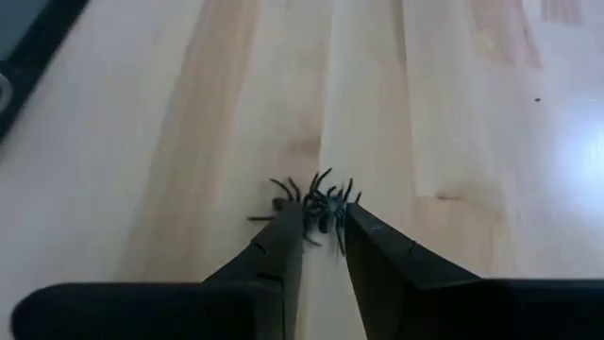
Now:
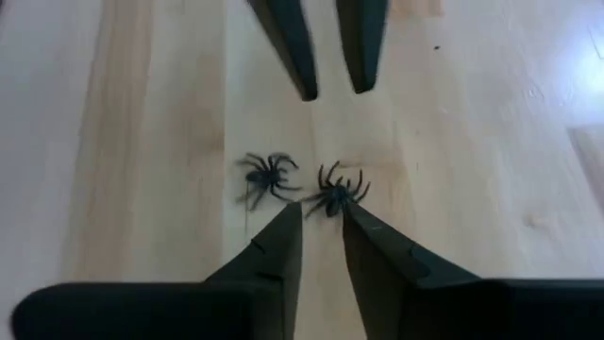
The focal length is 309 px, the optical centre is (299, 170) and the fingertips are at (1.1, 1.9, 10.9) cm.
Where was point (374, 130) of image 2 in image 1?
[474, 168]
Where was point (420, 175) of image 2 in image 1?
[520, 224]
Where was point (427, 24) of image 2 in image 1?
[526, 73]
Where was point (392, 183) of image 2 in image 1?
[492, 228]
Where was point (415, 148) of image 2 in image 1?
[517, 195]
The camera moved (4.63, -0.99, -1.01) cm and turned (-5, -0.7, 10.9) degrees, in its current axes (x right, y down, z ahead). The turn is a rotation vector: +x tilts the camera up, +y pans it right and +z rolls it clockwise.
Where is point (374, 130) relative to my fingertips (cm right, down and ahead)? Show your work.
In image 1: (474, 168)
Lens distortion: small
Corrected for the turn = (474, 168) rotated by (5, 0.7, -10.9) degrees = (474, 107)
Disparity in x = 474 − 374 = 100 px
Pixels from centre = 474 − 299 = 175 px
Depth = (focal length × move right − pixels from centre × move ahead) ÷ disparity = (309 × 4.63 − 175 × (-1.01)) ÷ 100 = (1430.67 − (-176.75)) ÷ 100 = 1607.42 ÷ 100 = 16.1 cm
Right of the camera = (x − centre x) × depth ÷ focal length = (374 − 299) × 16.1 ÷ 309 = 3.9 cm
Down from the camera = (y − centre y) × depth ÷ focal length = (130 − 170) × 16.1 ÷ 309 = -2.1 cm
From the fingertips = (right, down, depth) − fingertips = (3.9, -2.1, 16.1) − (1.1, 1.9, 10.9) = (2.8, -4.0, 5.2) cm
Between the fingers? no
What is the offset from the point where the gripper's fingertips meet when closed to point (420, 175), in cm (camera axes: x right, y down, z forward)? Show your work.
In image 1: (520, 224)
Lens distortion: small
Corrected for the turn = (520, 224) rotated by (5, 0.7, -10.9) degrees = (528, 154)
Disparity in x = 528 − 420 = 108 px
Pixels from centre = 528 − 299 = 229 px
Depth = (focal length × move right − pixels from centre × move ahead) ÷ disparity = (309 × 4.63 − 229 × (-1.01)) ÷ 108 = (1430.67 − (-231.29)) ÷ 108 = 1661.96 ÷ 108 = 15.4 cm
Right of the camera = (x − centre x) × depth ÷ focal length = (420 − 299) × 15.4 ÷ 309 = 6.0 cm
Down from the camera = (y − centre y) × depth ÷ focal length = (175 − 170) × 15.4 ÷ 309 = 0.2 cm
From the fingertips = (right, down, depth) − fingertips = (6.0, 0.2, 15.4) − (1.1, 1.9, 10.9) = (4.9, -1.7, 4.5) cm
Between the fingers? no
